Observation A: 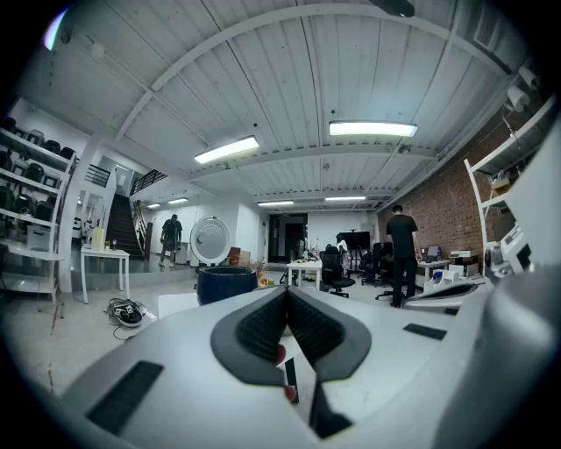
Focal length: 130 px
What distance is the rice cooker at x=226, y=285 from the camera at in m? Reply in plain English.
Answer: The depth is 0.46m.
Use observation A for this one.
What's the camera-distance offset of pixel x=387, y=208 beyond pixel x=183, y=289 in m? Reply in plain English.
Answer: 1.87m, approximately.
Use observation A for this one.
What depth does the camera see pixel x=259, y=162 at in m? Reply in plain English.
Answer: Roughly 2.47m.
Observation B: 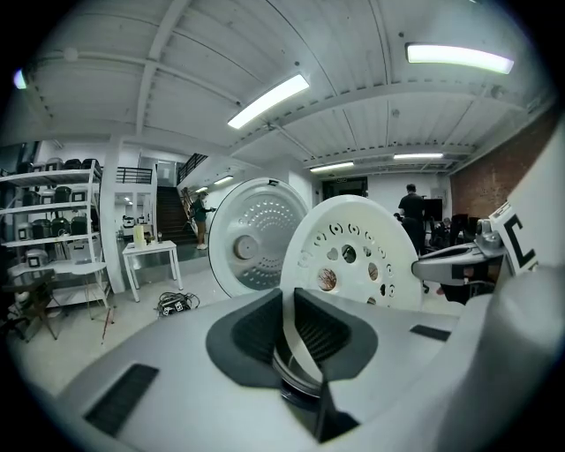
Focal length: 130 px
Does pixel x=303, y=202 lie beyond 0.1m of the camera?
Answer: Yes.
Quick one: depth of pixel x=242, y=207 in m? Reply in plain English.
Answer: Approximately 0.23m.
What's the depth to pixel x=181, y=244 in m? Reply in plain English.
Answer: I'd say 3.68m.
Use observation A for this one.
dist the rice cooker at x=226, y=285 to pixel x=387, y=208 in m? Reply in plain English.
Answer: Around 5.54m, point to point.
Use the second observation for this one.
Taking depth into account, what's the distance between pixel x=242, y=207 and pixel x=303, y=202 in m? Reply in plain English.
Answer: It's about 0.17m.
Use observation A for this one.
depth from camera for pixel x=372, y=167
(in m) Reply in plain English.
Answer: 2.61m.
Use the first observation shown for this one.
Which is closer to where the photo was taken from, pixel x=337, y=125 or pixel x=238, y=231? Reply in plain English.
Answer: The closer one is pixel x=337, y=125.
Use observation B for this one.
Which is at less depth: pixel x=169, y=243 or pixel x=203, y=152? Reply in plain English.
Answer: Pixel x=169, y=243 is nearer.
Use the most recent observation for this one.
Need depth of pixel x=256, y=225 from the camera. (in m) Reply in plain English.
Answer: The depth is 0.25m.
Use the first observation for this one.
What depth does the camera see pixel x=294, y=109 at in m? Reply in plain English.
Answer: It's about 1.48m away.
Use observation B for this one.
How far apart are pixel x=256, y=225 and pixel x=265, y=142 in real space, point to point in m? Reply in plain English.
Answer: It comes to 3.13m.
